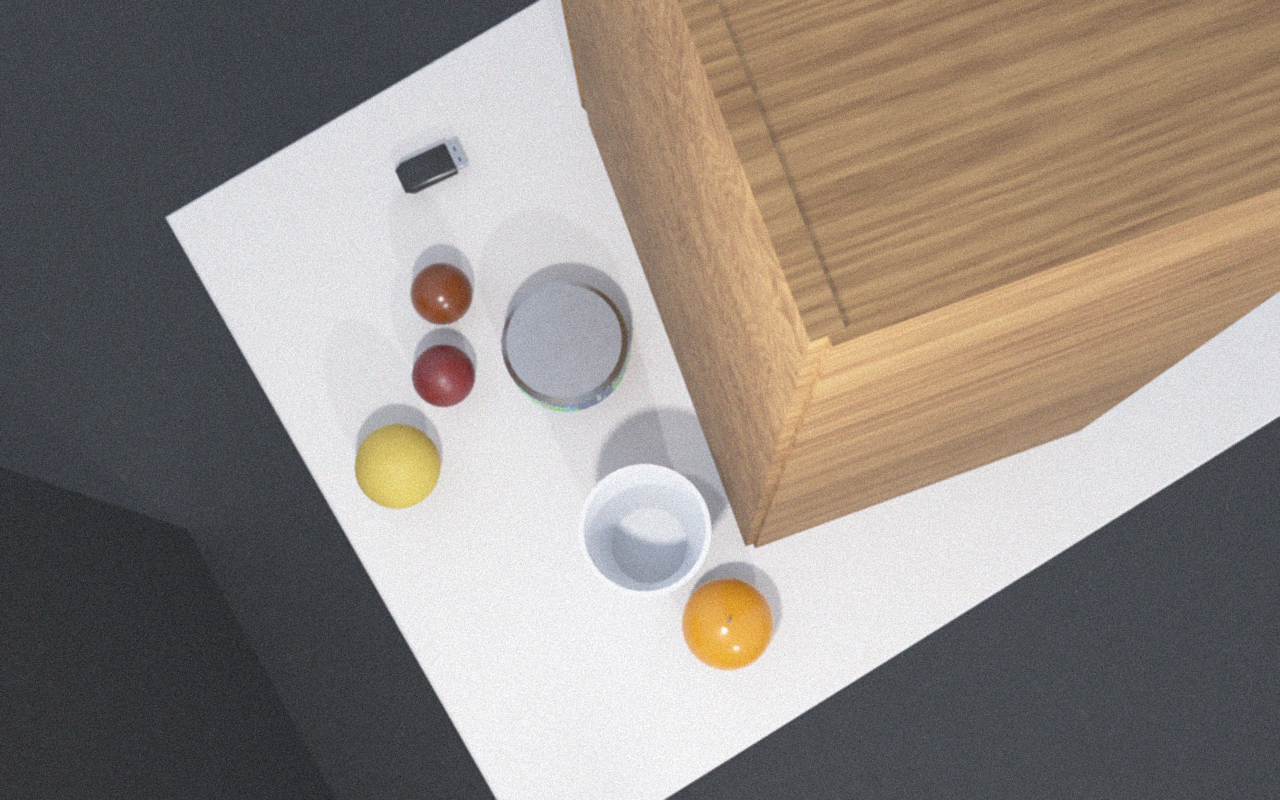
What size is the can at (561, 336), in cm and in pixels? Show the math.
Actual span: about 8.8 cm
Edges: (540, 286), (591, 406)
Span in the image = sqrt((591 - 540)^2 + (406 - 286)^2) = 130 px
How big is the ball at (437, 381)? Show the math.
Actual span: about 4.2 cm
Edges: (421, 398), (465, 353)
Span in the image = sqrt((465 - 421)^2 + (398 - 353)^2) = 63 px
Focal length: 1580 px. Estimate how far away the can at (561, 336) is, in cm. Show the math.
Distance from the camera = focal length * actual span / span in the image = 1580 * 8.8 / 130 = 107.0 cm
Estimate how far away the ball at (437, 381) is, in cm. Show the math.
Distance from the camera = focal length * actual span / span in the image = 1580 * 4.2 / 63 = 105.3 cm
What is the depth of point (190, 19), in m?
2.025
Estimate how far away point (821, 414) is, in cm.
56.8
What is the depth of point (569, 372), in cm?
104.4
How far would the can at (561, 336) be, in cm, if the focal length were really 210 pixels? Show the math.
Distance from the camera = focal length * actual span / span in the image = 210 * 8.8 / 130 = 14.2 cm
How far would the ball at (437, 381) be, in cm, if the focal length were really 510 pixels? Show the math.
Distance from the camera = focal length * actual span / span in the image = 510 * 4.2 / 63 = 34.0 cm
